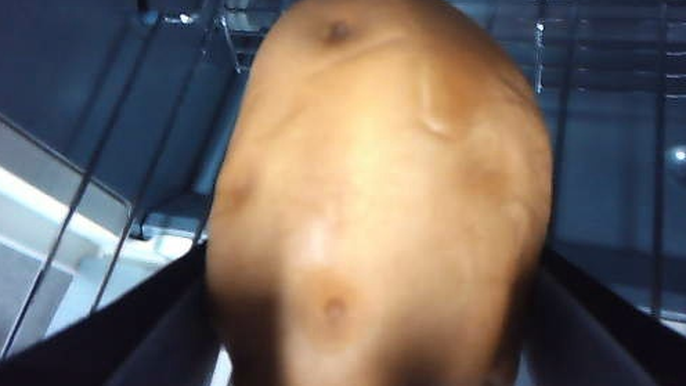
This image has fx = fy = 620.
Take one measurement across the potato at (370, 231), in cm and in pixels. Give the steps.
Real span ≈ 5.1 cm
Edge pixels: (215, 196), (533, 269)
Span in the image = √((533 − 215)² + (269 − 196)²) = 326 px
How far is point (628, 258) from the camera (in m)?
0.18
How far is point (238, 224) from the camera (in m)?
0.09
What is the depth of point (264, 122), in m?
0.09
